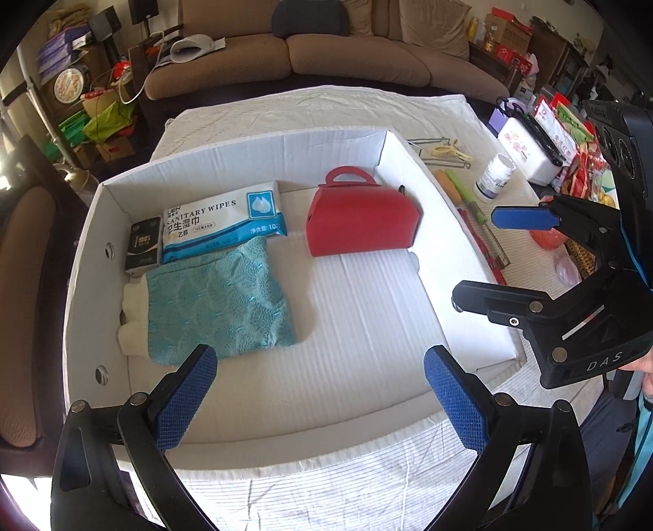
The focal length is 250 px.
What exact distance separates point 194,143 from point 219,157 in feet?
0.681

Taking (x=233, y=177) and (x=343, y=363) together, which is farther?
(x=233, y=177)

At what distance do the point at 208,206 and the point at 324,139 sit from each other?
0.167m

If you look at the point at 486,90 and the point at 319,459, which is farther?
the point at 486,90

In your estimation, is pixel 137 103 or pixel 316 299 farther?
pixel 137 103

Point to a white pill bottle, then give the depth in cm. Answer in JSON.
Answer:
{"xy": [494, 175], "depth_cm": 32.9}

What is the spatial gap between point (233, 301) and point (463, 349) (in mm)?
252

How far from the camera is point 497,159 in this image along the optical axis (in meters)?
0.311

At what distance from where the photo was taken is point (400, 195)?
26.2cm

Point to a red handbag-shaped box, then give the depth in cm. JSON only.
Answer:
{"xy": [361, 216], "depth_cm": 25.2}

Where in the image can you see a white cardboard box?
(77, 261)

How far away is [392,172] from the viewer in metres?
0.304

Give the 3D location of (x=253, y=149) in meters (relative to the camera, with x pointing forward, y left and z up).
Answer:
(0.265, 0.080, 0.143)

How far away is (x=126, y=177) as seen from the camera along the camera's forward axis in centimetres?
22.6

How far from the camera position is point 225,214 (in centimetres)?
28.6

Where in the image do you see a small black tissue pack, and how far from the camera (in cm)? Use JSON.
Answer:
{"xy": [143, 244], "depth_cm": 26.0}

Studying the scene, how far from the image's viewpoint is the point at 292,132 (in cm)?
26.1

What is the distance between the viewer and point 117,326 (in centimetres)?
21.9

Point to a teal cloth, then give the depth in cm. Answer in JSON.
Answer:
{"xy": [220, 297], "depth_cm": 26.0}

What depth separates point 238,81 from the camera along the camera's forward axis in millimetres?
744

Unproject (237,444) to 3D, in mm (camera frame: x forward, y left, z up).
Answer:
(184, 78, -162)

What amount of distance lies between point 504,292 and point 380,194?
19.4cm
